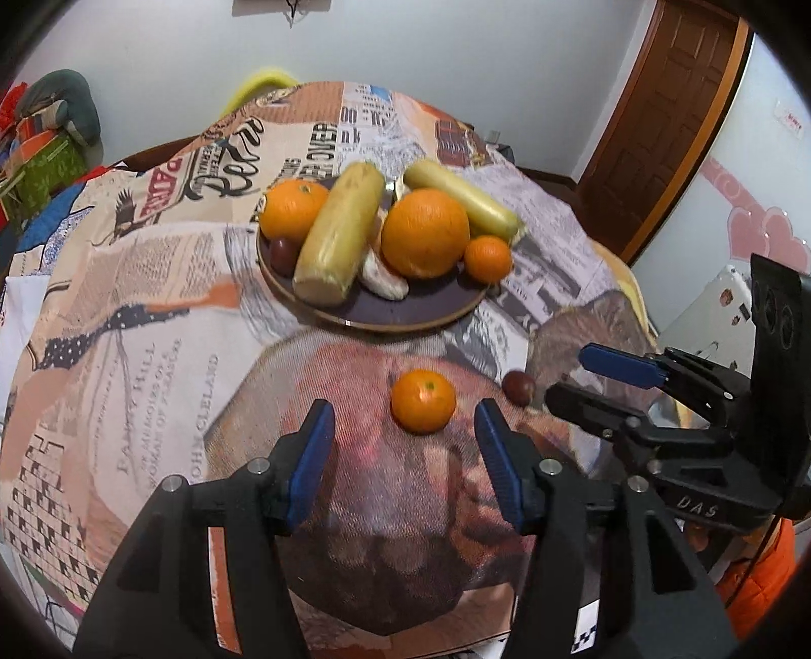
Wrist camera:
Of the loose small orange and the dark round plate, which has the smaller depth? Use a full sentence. Of the loose small orange and the dark round plate, the one in front from the camera's view is the loose small orange.
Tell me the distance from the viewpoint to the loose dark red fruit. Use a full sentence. Looking through the camera, the loose dark red fruit is about 183mm away.
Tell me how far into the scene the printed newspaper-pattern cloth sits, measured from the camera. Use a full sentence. The camera depth at the printed newspaper-pattern cloth is 166mm.
